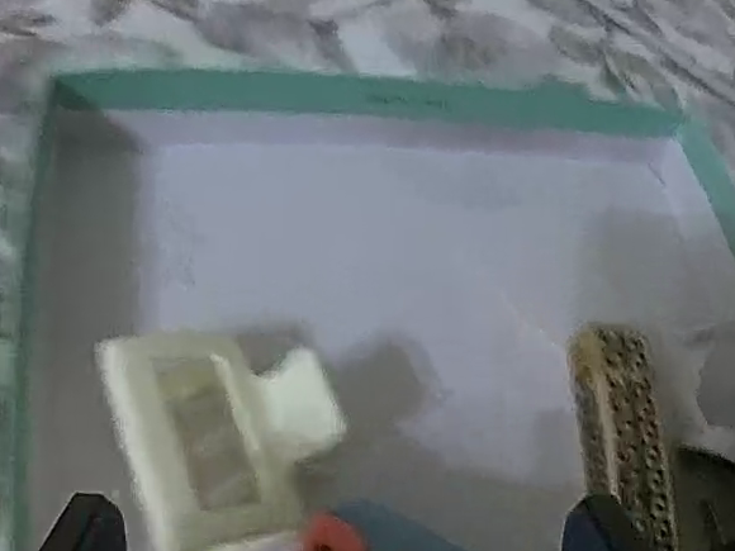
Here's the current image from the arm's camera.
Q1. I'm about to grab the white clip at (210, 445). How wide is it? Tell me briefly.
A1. About 4.8 cm.

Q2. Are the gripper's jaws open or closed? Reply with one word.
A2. Open

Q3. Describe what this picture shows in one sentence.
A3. A shallow white tray with green edges sits on a patterned cloth and holds a cream-white claw-like clip, a brown patterned block and a few partly visible items, with two dark gripper tips at the bottom.

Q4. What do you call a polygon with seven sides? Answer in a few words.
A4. A heptagon

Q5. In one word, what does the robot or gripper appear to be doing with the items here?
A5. Picking

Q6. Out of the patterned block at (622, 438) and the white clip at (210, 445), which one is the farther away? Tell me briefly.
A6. It would be the patterned block.

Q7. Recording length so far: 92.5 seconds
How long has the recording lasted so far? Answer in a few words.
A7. 92.5 seconds

